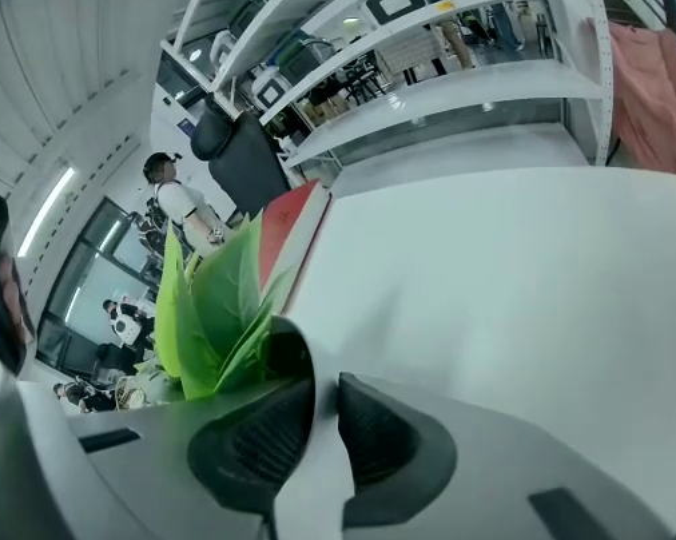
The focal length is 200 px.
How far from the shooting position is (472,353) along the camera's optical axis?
0.139 m

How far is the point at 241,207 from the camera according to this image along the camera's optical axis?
0.903m

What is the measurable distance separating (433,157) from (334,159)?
3.346ft

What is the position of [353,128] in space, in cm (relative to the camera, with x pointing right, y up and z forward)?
(10.7, 90.8, 115.0)

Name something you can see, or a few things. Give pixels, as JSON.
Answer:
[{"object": "leaves", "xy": [209, 306]}]

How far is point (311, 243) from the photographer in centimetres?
34.9

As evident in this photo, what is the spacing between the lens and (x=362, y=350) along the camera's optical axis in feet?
0.631

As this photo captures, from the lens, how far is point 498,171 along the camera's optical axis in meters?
0.214

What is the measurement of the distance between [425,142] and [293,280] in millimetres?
1774

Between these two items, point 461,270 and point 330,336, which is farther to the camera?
point 330,336

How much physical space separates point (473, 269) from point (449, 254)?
31mm

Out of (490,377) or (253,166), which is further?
(253,166)

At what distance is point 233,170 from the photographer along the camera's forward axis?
2.383ft

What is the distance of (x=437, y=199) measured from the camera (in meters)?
0.248

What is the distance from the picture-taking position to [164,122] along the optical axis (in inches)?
108.99

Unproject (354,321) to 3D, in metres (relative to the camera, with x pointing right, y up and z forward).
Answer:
(0.019, -0.057, 0.217)

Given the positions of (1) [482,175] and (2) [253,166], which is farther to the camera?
(2) [253,166]

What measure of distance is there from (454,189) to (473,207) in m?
0.047
